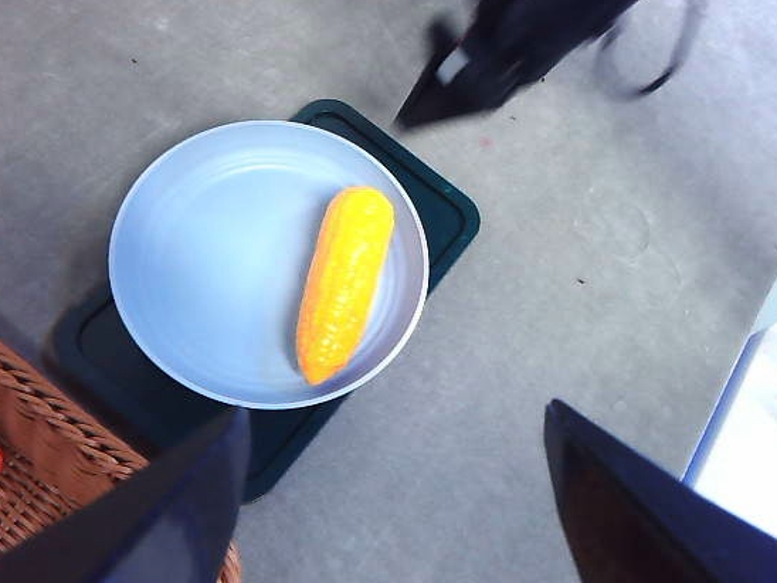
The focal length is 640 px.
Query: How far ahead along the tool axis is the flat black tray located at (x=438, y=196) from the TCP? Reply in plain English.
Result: Looks like 37.9 centimeters.
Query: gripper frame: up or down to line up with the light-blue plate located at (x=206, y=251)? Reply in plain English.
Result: For pointing at the light-blue plate located at (x=206, y=251), the required vertical shift in the gripper's frame is down.
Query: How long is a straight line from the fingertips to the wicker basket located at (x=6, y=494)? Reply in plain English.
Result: Looks like 33.1 centimeters.
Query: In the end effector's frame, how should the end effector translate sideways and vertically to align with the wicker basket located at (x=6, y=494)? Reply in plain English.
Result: In gripper coordinates, pointing the fingers straight at the wicker basket located at (x=6, y=494) calls for a shift of 21.6 centimeters to the left and 17.0 centimeters down.
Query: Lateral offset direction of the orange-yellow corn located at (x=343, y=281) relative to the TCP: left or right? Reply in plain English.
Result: Confirmed: left.
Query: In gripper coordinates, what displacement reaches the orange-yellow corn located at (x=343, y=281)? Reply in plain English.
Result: It's 3.7 centimeters to the left, 8.4 centimeters down and 28.0 centimeters forward in the gripper's frame.
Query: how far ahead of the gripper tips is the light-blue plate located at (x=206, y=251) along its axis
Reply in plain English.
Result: Around 31.3 centimeters to go.
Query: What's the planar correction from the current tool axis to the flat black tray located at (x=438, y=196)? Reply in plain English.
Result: To center the flat black tray located at (x=438, y=196) on the tool axis, the gripper moves 2.9 centimeters to the right and 5.2 centimeters down.
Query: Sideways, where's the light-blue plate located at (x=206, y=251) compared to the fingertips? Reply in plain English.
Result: Just about 13.4 centimeters to the left.
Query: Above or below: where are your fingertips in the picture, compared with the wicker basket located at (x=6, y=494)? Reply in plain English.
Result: In the picture, the fingertips are above the wicker basket located at (x=6, y=494).
